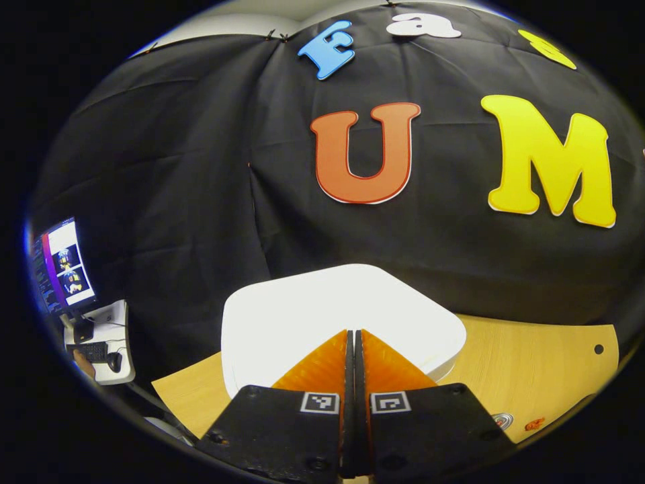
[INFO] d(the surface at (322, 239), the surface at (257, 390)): 0.548 m
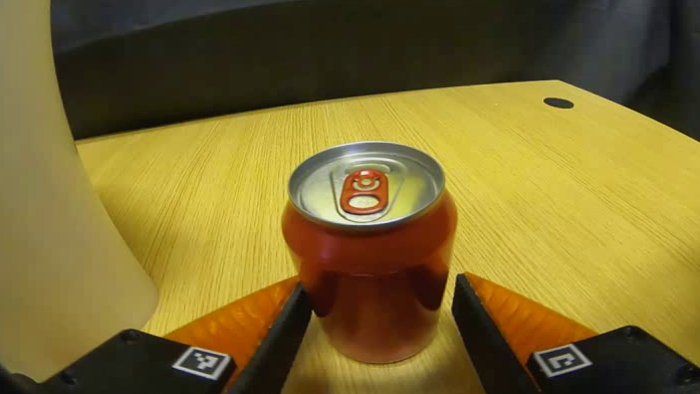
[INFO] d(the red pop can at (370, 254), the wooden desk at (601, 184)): 0.269 m
